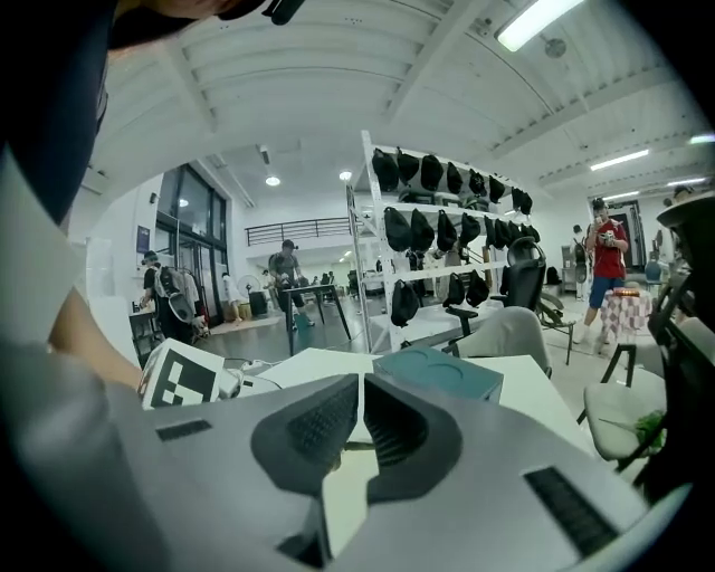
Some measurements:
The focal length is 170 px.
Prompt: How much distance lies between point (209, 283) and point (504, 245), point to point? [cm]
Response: 610 cm.

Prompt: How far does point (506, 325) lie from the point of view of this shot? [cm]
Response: 71 cm.

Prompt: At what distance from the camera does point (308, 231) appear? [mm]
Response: 5841 mm.

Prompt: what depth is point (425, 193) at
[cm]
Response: 115 cm.

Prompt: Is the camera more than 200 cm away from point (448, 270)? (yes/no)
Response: No.

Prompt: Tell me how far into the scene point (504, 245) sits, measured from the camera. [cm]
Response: 118 cm.

